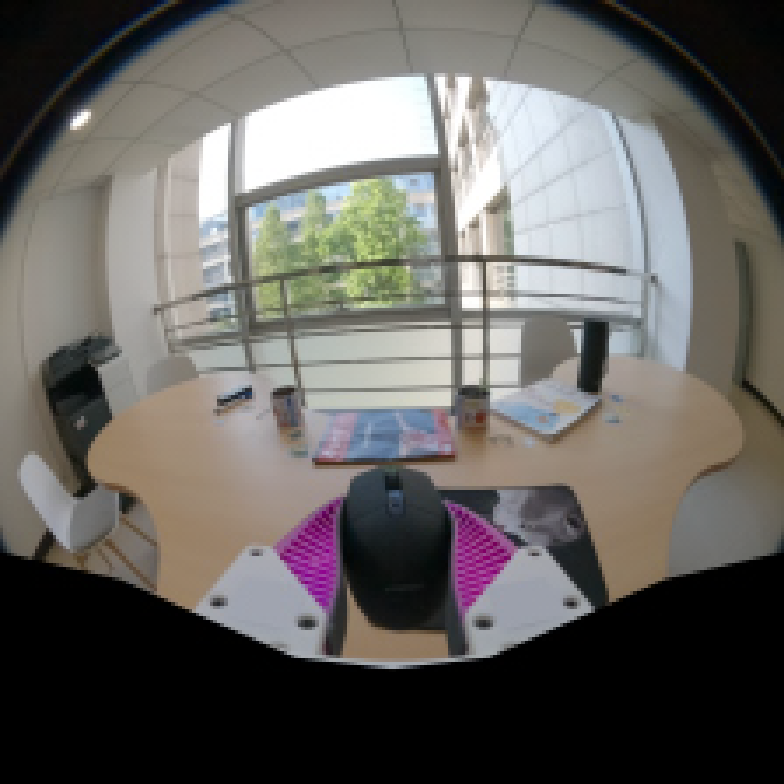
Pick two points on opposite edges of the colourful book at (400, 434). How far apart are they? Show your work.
Real size: about 27.3 cm
Edges: (322, 438), (448, 433)
Size in the image = sqrt((448 - 322)^2 + (438 - 433)^2) = 126 px
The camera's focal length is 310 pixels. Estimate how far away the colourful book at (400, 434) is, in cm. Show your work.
Depth = focal length * real size / size in the image = 310 * 27.3 / 126 = 67.2 cm
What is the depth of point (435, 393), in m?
2.100
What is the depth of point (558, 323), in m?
1.470
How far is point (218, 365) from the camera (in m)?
2.256
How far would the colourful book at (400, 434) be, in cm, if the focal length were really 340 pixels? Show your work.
Depth = focal length * real size / size in the image = 340 * 27.3 / 126 = 73.7 cm
